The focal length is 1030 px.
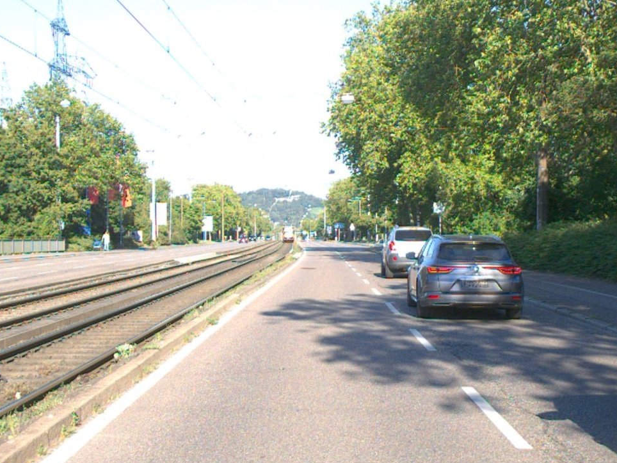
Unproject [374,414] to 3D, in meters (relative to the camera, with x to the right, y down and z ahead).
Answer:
(0.56, 1.47, 8.69)

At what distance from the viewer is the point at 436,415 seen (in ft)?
28.0

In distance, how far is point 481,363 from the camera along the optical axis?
11950mm

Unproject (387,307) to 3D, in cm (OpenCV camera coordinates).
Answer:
(159, 145, 2063)

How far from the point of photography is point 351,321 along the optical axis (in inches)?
690

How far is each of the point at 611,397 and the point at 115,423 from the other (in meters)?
4.56

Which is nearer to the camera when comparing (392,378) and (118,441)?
(118,441)

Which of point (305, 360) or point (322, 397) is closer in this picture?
point (322, 397)

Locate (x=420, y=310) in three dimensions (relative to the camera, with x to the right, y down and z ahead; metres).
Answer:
(1.93, 1.30, 17.71)

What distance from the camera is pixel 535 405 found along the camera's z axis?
9152 millimetres

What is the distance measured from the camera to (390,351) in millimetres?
13047

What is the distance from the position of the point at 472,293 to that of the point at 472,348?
10.7 ft

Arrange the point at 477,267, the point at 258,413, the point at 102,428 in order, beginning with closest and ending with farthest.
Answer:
the point at 102,428, the point at 258,413, the point at 477,267

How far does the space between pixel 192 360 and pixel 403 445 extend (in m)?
5.17

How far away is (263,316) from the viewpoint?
726 inches

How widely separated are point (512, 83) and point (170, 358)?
81.1ft

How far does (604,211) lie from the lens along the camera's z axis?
40.4 metres

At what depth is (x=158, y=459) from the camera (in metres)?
6.97

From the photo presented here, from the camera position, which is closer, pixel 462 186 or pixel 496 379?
pixel 496 379

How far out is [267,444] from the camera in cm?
739

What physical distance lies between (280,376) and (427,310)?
6792 millimetres

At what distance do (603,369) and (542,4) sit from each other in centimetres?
2365

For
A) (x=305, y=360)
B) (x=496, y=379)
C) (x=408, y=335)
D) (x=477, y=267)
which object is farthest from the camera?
(x=477, y=267)
